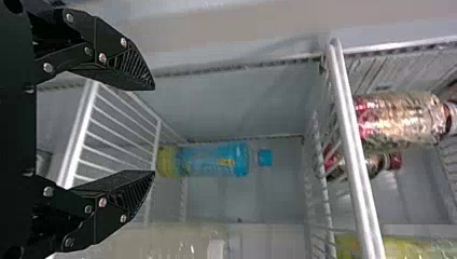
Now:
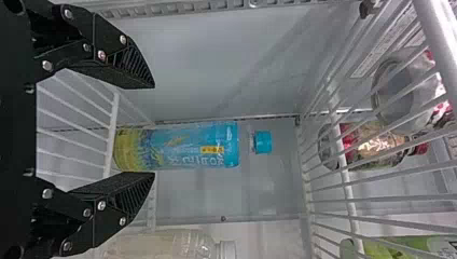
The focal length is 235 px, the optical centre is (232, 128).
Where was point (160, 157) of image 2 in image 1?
[188, 167]
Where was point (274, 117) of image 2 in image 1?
[283, 136]
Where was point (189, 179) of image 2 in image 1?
[212, 187]
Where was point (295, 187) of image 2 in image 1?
[301, 196]
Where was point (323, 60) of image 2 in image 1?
[309, 96]
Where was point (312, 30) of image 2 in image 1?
[292, 78]
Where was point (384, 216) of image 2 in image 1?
[380, 224]
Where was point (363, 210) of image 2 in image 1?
hidden
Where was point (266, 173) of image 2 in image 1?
[277, 183]
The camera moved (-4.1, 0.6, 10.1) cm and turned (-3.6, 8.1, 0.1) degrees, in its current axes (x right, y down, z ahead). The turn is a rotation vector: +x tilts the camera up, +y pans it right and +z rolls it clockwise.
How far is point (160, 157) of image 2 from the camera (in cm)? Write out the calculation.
Same point in image 1: (188, 167)
Lens distortion: small
Corrected for the turn = (188, 167) rotated by (3.6, -8.1, -0.1) degrees = (153, 153)
Parallax in x = 153 - 160 = -7 px, too small to triangulate
Estimated depth ≈ 29.3 cm
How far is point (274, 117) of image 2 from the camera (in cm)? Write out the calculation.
Same point in image 1: (283, 136)
Lens distortion: small
Corrected for the turn = (283, 136) rotated by (3.6, -8.1, -0.1) degrees = (249, 121)
Parallax in x = 249 - 274 = -25 px
Pixels from centre = 249 - 232 = 17 px
Depth = (focal length * move right - pixels from centre * move ahead) / parallax = (235 * (-4.1) - 17 * 10.1) / (-25) = (-963.5 - 171.7) / (-25) = -1135.2 / (-25) = 45.4 cm
